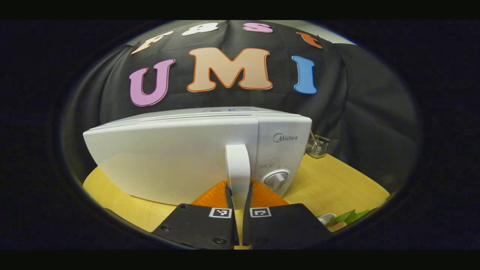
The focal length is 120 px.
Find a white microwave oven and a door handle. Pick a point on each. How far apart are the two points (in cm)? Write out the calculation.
White microwave oven: at (195, 158), depth ≈ 12.9 cm
Door handle: at (237, 168), depth ≈ 11.0 cm
Gap in the image plane ≈ 4.9 cm
Depth gap = 12.9 - 11.0 = 1.9 cm
Distance = sqrt(gap in the image plane^2 + depth gap^2) = sqrt(4.9^2 + 1.9^2) = 5.3 cm
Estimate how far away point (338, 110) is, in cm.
56.7
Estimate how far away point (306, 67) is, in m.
0.46
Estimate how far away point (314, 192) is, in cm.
24.8
